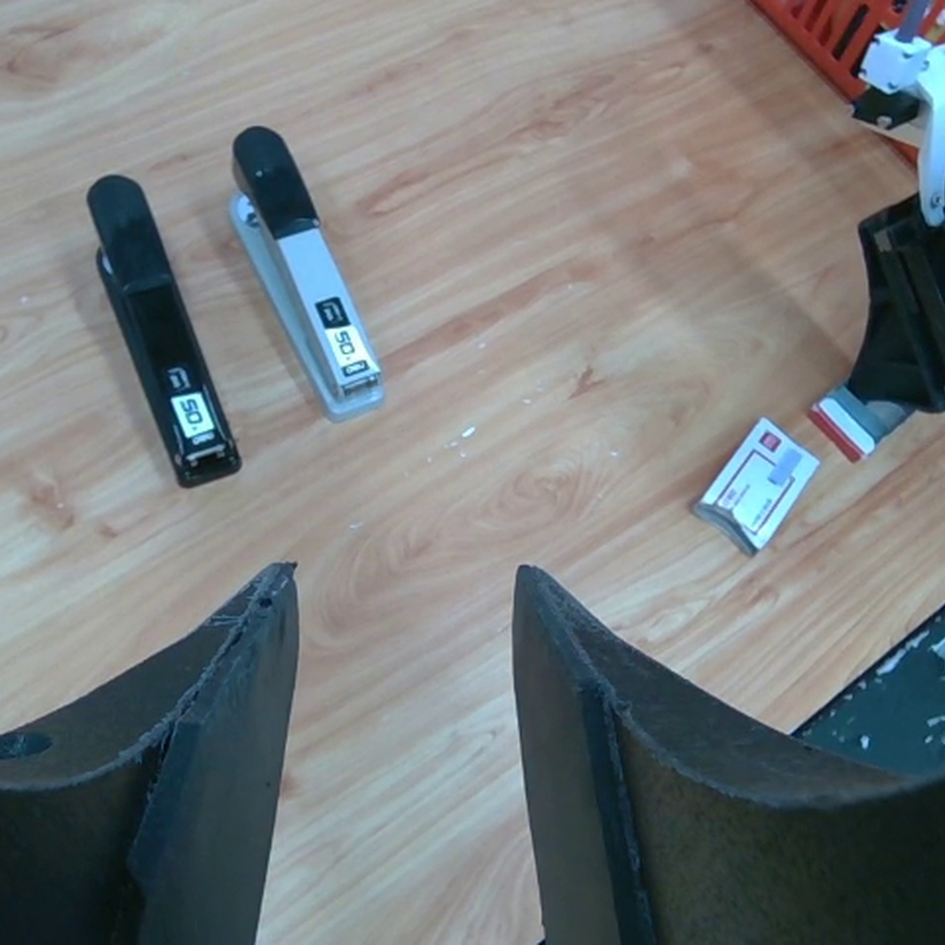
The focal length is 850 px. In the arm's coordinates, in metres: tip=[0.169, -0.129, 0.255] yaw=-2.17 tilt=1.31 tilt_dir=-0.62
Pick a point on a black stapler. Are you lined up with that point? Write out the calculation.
Black stapler: pixel (162, 335)
Spot straight below the gripper: (346, 749)
Gap right in the image ≈ -0.094 m
Gap up in the image ≈ 0.177 m
Image right, in the arm's axes = (cos(yaw), sin(yaw)) = (cos(-2.17), sin(-2.17)) = (-0.564, -0.826)
Image up, in the arm's axes = (-sin(yaw), cos(yaw)) = (0.826, -0.564)
Move = gap right * image right + gap up * image up = -0.094 * (-0.564, -0.826) + 0.177 * (0.826, -0.564) = (0.199, -0.022) m
New position = tip + move = (0.169, -0.129) + (0.199, -0.022) = (0.368, -0.151) m
Distance to move = sqrt(0.199^2 + (-0.022)^2) = 0.200 m
Lined up (within 0.02 m)? 0.200 >= 0.02, so no
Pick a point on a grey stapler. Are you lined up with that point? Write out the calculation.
Grey stapler: pixel (312, 276)
Spot straight below the gripper: (346, 749)
Gap right in the image ≈ -0.027 m
Gap up in the image ≈ 0.217 m
Image right, in the arm's axes = (cos(yaw), sin(yaw)) = (cos(-2.17), sin(-2.17)) = (-0.564, -0.826)
Image up, in the arm's axes = (-sin(yaw), cos(yaw)) = (0.826, -0.564)
Move = gap right * image right + gap up * image up = -0.027 * (-0.564, -0.826) + 0.217 * (0.826, -0.564) = (0.194, -0.100) m
New position = tip + move = (0.169, -0.129) + (0.194, -0.100) = (0.363, -0.229) m
Distance to move = sqrt(0.194^2 + (-0.100)^2) = 0.218 m
Lined up (within 0.02 m)? 0.218 >= 0.02, so no
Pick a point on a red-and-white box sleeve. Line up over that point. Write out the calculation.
Red-and-white box sleeve: pixel (758, 485)
Spot straight below the gripper: (346, 749)
Gap right in the image ≈ 0.210 m
Gap up in the image ≈ 0.135 m
Image right, in the arm's axes = (cos(yaw), sin(yaw)) = (cos(-2.17), sin(-2.17)) = (-0.564, -0.826)
Image up, in the arm's axes = (-sin(yaw), cos(yaw)) = (0.826, -0.564)
Move = gap right * image right + gap up * image up = 0.210 * (-0.564, -0.826) + 0.135 * (0.826, -0.564) = (-0.007, -0.250) m
New position = tip + move = (0.169, -0.129) + (-0.007, -0.250) = (0.162, -0.379) m
Distance to move = sqrt((-0.007)^2 + (-0.250)^2) = 0.250 m
Lined up before the move (within 0.02 m)? 0.250 >= 0.02, so no
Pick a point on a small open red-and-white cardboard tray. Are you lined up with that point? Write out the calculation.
Small open red-and-white cardboard tray: pixel (843, 418)
Spot straight below the gripper: (346, 749)
Gap right in the image ≈ 0.269 m
Gap up in the image ≈ 0.180 m
Image right, in the arm's axes = (cos(yaw), sin(yaw)) = (cos(-2.17), sin(-2.17)) = (-0.564, -0.826)
Image up, in the arm's axes = (-sin(yaw), cos(yaw)) = (0.826, -0.564)
Move = gap right * image right + gap up * image up = 0.269 * (-0.564, -0.826) + 0.180 * (0.826, -0.564) = (-0.003, -0.324) m
New position = tip + move = (0.169, -0.129) + (-0.003, -0.324) = (0.166, -0.453) m
Distance to move = sqrt((-0.003)^2 + (-0.324)^2) = 0.324 m
Lined up (within 0.02 m)? 0.324 >= 0.02, so no
